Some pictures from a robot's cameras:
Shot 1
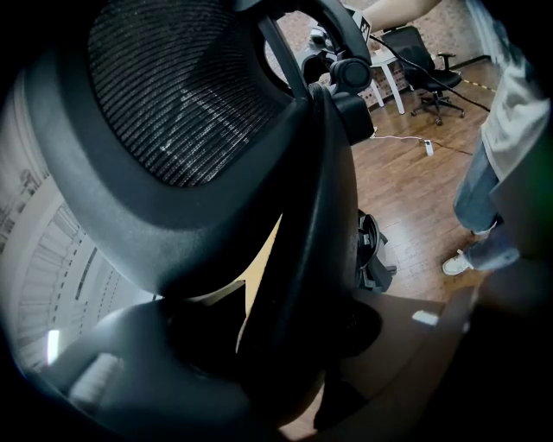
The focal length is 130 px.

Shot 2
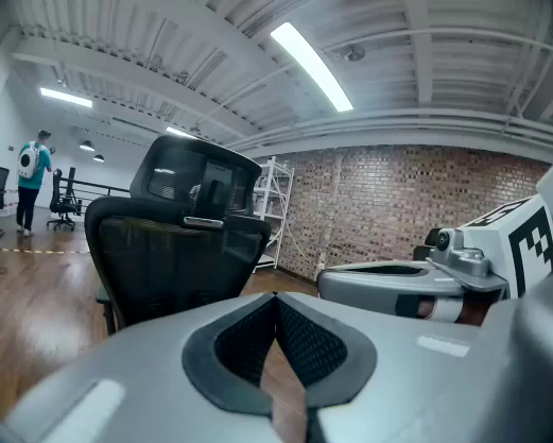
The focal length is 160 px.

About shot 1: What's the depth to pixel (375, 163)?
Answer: 113.8 cm
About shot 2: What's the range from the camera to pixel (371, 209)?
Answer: 207.0 cm
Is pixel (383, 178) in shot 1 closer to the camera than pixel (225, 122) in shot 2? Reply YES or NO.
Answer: YES
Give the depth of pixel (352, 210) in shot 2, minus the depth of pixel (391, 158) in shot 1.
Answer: 122.6 cm
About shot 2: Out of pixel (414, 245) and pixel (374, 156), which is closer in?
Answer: pixel (414, 245)
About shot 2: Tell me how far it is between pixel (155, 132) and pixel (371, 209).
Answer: 546.8 cm
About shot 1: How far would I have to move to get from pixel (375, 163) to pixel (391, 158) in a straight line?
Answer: 17.1 cm
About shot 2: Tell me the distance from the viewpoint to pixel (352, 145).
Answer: 227.7 cm
